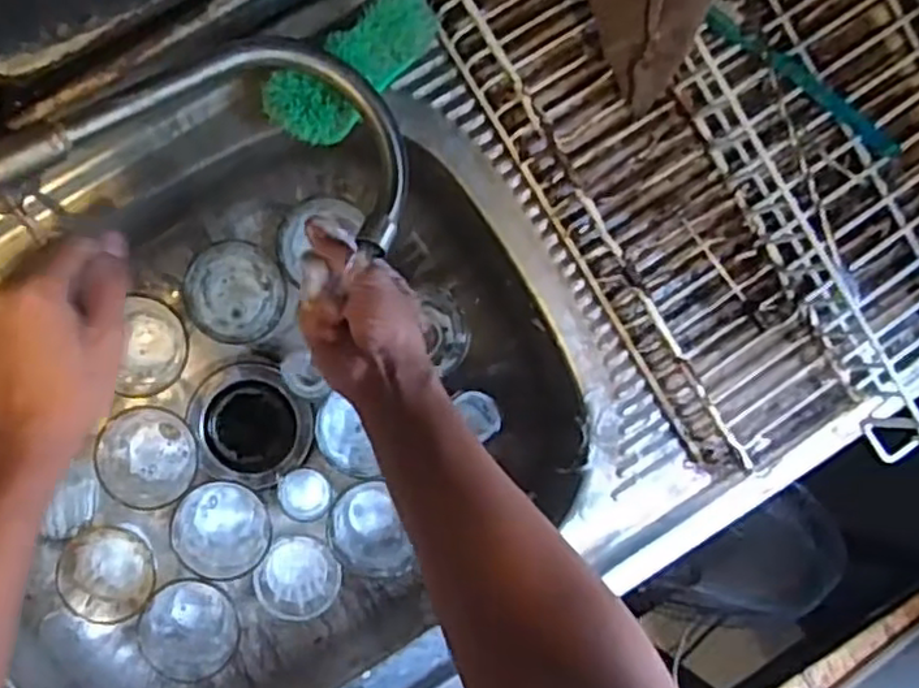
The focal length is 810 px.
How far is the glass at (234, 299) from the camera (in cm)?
66.4
